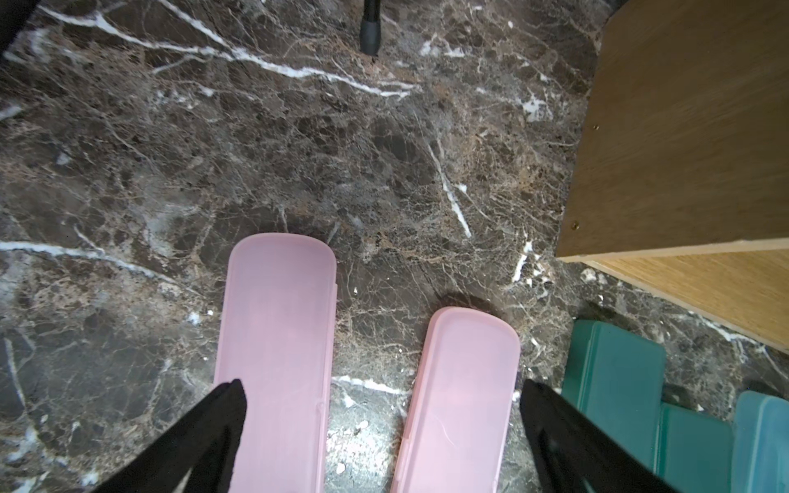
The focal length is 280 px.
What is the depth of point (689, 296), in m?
0.25
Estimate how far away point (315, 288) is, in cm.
19.6
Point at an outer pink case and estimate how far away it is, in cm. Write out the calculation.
Location: (280, 290)
Opposite edges: (217, 360), (330, 368)
Size in the image = sqrt((330 - 217)**2 + (368 - 360)**2) = 113 px
Actual size ~ 7.4 cm
Depth = focal length * actual size / size in the image = 280 * 7.4 / 113 = 18.3 cm
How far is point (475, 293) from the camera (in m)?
0.24
